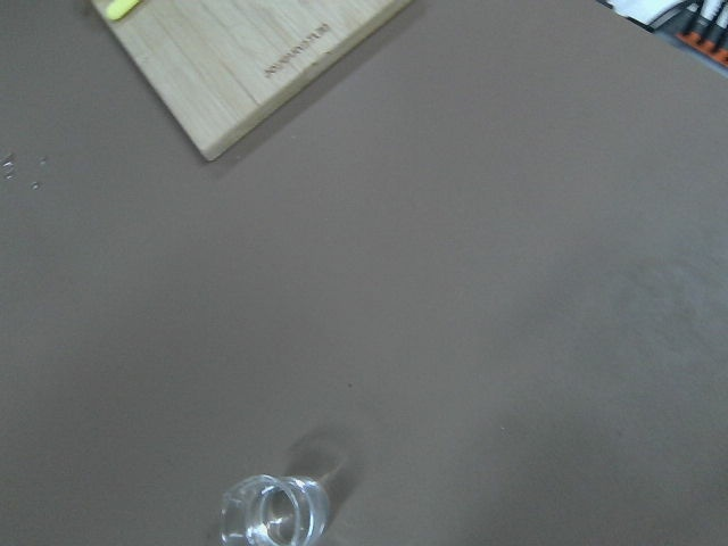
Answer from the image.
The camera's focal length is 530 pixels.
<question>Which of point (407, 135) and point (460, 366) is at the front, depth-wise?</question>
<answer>Closer: point (460, 366)</answer>
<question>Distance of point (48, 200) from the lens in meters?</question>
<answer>I'd estimate 0.501 m.</answer>
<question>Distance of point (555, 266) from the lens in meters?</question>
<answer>Roughly 0.361 m from the viewpoint.</answer>
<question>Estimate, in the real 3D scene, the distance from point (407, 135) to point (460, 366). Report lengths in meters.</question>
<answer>Around 0.189 m, point to point.</answer>
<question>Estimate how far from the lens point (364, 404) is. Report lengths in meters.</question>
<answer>The depth is 0.363 m.</answer>
